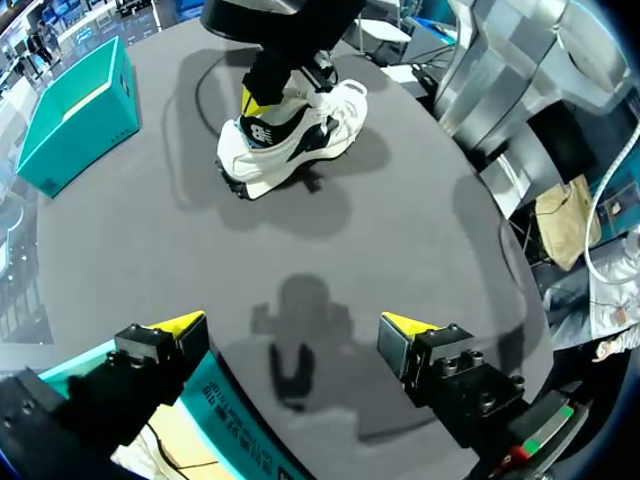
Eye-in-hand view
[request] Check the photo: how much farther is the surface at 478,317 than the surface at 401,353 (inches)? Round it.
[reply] 10 inches
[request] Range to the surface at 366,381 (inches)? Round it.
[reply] 12 inches
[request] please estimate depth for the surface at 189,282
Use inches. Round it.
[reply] 12 inches
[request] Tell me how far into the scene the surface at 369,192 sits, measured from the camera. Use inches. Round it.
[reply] 15 inches
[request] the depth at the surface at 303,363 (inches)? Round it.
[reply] 12 inches
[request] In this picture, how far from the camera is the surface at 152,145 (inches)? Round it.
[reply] 14 inches
